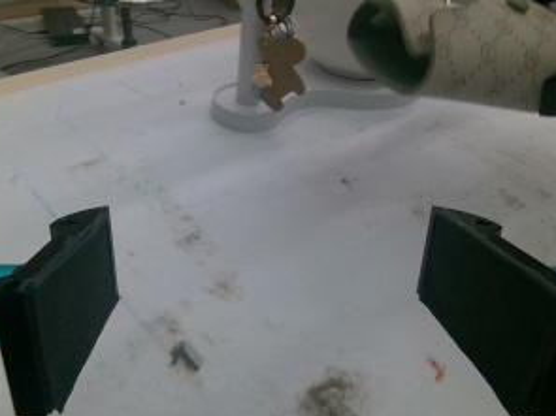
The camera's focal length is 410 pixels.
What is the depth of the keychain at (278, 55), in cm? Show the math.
Actual size ≈ 3.0 cm
Endpoints: (261, 55), (304, 55)
Apparent size = 304 - 261 = 43 px
Distance from the camera = focal length * actual size / apparent size = 410 * 3.0 / 43 = 28.6 cm
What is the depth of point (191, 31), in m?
2.200
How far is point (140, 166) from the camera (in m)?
0.281
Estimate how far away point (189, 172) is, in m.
0.281
